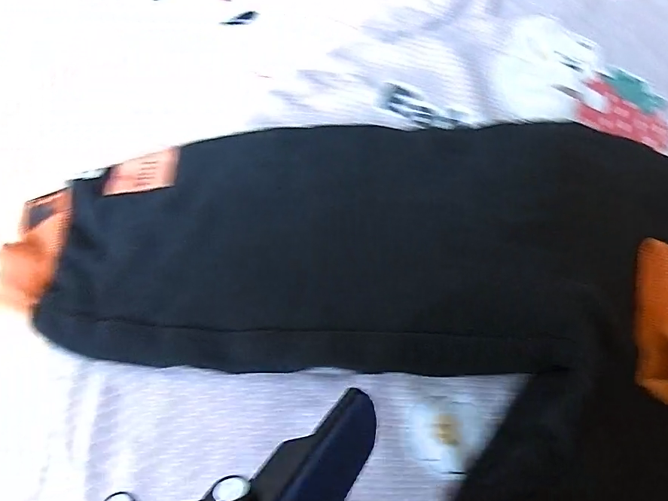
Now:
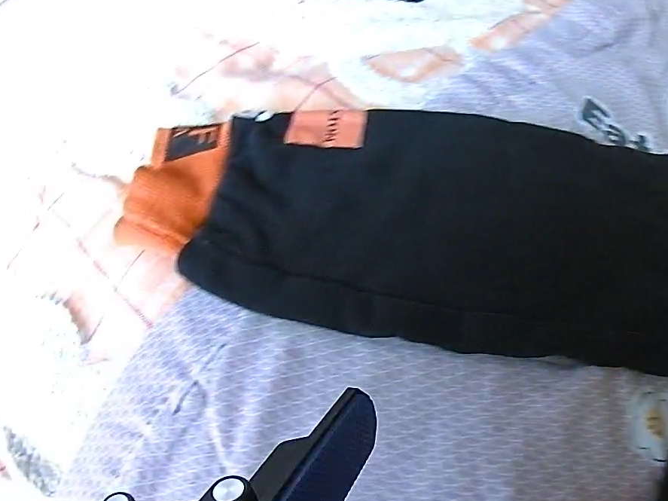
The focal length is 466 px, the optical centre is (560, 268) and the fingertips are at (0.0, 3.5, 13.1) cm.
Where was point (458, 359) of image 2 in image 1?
[236, 380]
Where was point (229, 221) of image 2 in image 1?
[63, 278]
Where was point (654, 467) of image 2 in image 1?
[448, 480]
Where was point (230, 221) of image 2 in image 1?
[63, 279]
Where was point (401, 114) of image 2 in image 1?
[207, 143]
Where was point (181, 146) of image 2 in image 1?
[35, 217]
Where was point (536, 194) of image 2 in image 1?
[317, 198]
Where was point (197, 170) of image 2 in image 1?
[42, 237]
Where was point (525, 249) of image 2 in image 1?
[299, 259]
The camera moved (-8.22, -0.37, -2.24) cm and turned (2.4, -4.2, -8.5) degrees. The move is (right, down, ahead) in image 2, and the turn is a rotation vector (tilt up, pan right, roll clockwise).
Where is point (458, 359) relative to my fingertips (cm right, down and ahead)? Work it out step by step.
Same point in image 1: (236, 380)
Lens distortion: too large to triangulate
Depth by eye ≈ 17.5 cm
Right of the camera ≈ -4.0 cm
Down from the camera ≈ 3.5 cm
Offset = (right, down, depth) - fingertips = (-4.0, 3.5, 17.5) - (0.0, 3.5, 13.1) = (-4.0, 0.0, 4.4) cm
Between the fingers? no
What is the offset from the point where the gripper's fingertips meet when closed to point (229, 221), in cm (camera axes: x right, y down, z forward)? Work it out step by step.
Same point in image 1: (63, 278)
Lens distortion: too large to triangulate
Depth by eye ≈ 16.1 cm
Right of the camera ≈ -14.1 cm
Down from the camera ≈ -2.0 cm
Offset = (right, down, depth) - fingertips = (-14.1, -2.0, 16.1) - (0.0, 3.5, 13.1) = (-14.1, -5.5, 3.0) cm
Between the fingers? no
